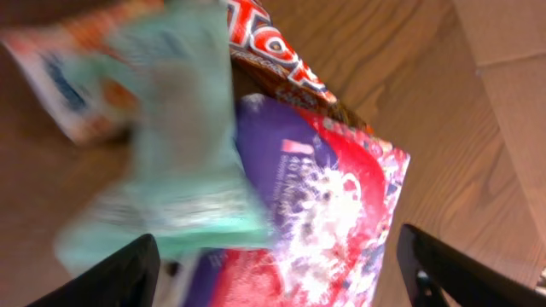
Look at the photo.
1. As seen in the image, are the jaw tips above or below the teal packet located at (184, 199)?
below
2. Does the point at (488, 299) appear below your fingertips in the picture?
yes
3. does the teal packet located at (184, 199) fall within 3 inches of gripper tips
yes
